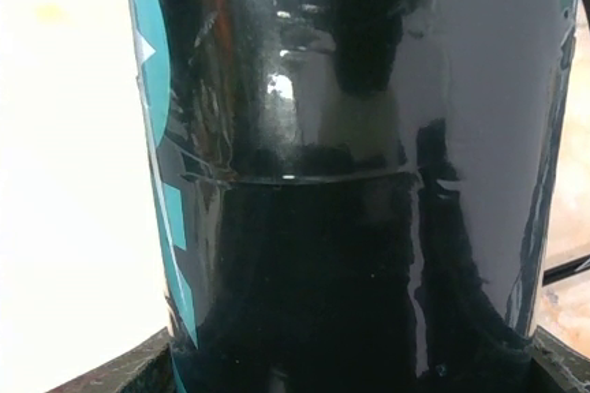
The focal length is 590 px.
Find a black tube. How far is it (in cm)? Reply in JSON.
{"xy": [354, 30], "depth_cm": 6.0}
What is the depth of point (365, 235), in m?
0.07
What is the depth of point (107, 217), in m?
0.29
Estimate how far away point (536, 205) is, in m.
0.08
